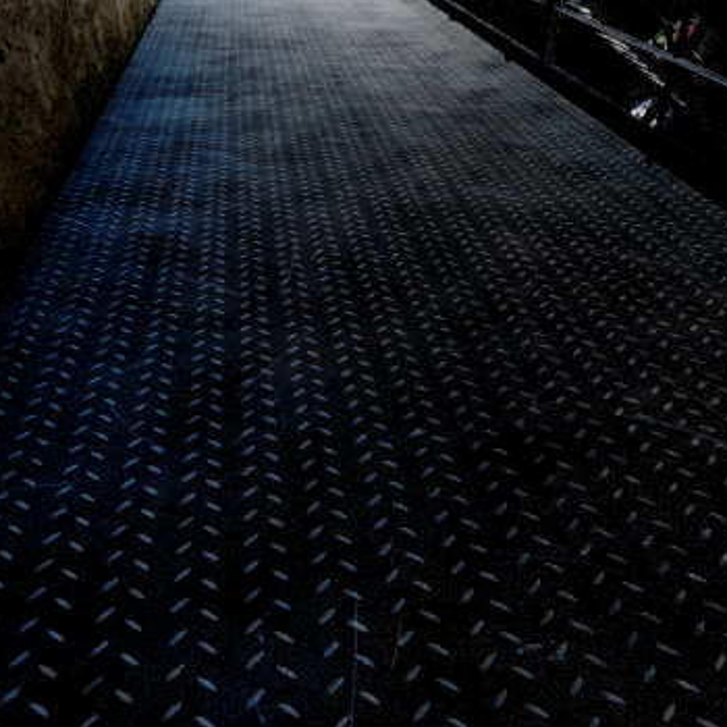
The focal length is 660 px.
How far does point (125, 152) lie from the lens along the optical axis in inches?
124

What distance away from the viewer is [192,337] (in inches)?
73.1

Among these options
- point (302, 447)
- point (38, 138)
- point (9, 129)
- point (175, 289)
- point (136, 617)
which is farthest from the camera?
point (38, 138)

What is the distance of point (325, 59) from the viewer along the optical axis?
187 inches

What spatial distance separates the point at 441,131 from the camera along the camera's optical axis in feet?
11.2

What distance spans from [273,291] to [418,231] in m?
0.64

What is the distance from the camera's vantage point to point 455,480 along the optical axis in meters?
1.37

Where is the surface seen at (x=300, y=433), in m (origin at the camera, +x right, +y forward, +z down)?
(-0.14, 1.51, 0.17)

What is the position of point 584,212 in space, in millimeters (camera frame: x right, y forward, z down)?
(838, 2564, -551)

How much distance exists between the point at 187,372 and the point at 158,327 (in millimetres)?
256

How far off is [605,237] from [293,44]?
3.58 metres

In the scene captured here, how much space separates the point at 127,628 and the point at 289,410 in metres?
0.63

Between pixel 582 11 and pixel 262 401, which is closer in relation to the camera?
pixel 262 401

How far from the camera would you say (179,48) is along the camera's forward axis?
198 inches

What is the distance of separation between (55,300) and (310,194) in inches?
43.1

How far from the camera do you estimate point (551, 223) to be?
8.15 feet

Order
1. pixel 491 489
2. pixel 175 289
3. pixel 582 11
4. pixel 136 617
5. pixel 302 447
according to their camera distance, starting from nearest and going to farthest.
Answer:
1. pixel 136 617
2. pixel 491 489
3. pixel 302 447
4. pixel 175 289
5. pixel 582 11

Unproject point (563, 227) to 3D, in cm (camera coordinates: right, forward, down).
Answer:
(73, 245, -48)

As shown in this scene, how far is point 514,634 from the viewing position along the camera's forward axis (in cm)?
106

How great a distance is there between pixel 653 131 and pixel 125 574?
110 inches

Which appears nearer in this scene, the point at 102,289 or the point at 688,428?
the point at 688,428

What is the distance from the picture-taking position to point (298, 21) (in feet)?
19.5

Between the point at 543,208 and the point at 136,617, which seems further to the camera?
the point at 543,208
